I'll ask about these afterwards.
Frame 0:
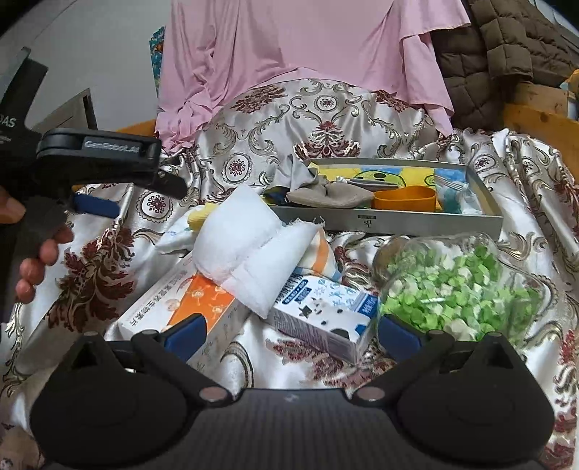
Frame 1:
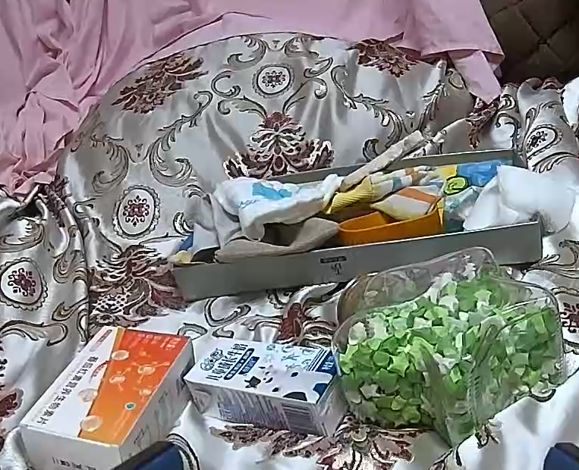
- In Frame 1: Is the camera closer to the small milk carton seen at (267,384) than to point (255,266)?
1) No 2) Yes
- 2)
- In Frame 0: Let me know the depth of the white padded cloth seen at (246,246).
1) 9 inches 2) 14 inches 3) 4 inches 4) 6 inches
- 1)
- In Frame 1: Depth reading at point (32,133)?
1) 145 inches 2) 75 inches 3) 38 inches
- 3)
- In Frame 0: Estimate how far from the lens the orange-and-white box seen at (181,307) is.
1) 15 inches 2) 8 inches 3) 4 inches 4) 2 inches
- 2)
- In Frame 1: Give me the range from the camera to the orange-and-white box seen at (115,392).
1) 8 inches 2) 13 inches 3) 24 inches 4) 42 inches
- 2)
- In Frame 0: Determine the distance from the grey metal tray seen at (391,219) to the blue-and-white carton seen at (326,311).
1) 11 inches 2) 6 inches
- 2)
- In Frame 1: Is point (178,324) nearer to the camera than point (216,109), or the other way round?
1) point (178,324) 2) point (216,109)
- 1)
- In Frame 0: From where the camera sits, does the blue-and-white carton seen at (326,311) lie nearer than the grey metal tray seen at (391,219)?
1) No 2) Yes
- 2)
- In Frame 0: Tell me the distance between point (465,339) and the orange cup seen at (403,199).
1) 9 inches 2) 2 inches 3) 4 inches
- 1)
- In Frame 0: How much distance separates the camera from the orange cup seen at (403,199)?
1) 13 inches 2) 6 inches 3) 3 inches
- 1)
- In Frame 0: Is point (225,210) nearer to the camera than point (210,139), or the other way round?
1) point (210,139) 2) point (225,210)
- 2)
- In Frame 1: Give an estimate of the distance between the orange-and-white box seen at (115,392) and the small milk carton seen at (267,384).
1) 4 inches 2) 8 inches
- 1)
